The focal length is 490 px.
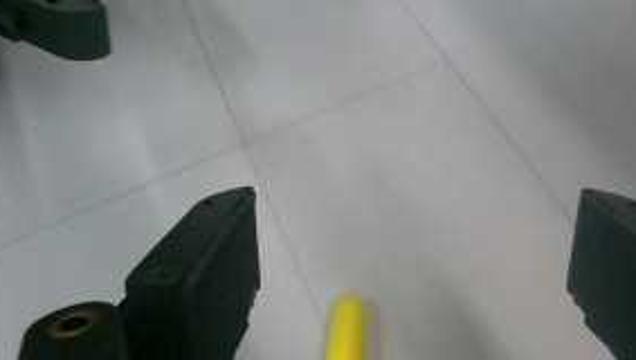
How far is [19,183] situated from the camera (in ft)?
0.68

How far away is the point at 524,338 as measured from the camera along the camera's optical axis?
146 mm

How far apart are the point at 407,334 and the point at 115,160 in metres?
0.14

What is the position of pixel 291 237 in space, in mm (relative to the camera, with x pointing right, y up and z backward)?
(-9, -21, -177)

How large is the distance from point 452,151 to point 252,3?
0.13 m

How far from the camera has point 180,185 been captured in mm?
196

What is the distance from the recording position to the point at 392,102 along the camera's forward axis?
0.660 ft

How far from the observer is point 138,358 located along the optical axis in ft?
0.23

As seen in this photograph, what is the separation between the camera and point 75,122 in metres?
0.22

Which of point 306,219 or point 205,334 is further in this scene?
point 306,219

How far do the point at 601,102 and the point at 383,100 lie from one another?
87 mm

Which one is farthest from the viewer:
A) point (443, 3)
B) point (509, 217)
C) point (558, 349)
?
point (443, 3)

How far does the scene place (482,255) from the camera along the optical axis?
162mm

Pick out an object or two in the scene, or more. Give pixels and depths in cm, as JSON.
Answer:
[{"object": "small yellow pellet", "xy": [344, 336], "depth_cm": 14.4}]

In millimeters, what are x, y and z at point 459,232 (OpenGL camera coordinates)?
(50, -19, -167)

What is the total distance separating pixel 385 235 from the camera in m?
0.17

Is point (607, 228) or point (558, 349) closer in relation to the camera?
point (607, 228)

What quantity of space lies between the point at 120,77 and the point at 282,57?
73mm
